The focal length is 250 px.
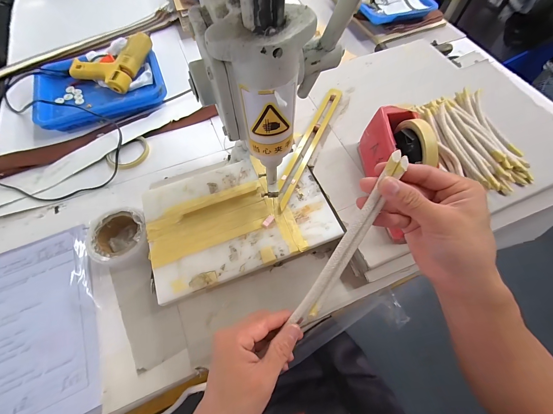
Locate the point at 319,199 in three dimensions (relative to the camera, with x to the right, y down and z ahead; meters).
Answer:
(0.074, -0.014, 0.426)

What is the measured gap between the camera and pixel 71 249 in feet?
1.448

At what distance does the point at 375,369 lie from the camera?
54.4 cm

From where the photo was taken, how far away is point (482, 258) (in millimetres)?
204

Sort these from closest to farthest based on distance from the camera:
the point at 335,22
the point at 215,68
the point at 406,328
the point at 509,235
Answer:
1. the point at 215,68
2. the point at 335,22
3. the point at 406,328
4. the point at 509,235

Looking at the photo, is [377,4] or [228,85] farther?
[377,4]

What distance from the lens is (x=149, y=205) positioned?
16.55 inches

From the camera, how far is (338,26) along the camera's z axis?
9.12 inches

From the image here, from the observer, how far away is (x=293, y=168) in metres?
0.446

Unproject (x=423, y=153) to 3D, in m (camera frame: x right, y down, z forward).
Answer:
(0.197, -0.072, 0.330)

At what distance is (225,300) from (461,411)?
0.437 m

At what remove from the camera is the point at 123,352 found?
0.374 metres

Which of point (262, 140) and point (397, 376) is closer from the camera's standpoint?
point (262, 140)

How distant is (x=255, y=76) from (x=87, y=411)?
487 millimetres

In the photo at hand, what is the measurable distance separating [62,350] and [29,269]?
15.8 centimetres

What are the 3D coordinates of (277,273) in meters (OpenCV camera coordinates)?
(0.002, 0.116, 0.428)

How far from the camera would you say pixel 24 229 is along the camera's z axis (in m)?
0.459

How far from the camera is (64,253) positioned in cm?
43.9

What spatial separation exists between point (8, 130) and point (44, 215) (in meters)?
0.260

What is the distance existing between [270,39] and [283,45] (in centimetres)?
1.1

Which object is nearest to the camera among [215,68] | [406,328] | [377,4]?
[215,68]

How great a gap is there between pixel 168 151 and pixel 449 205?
52.4cm
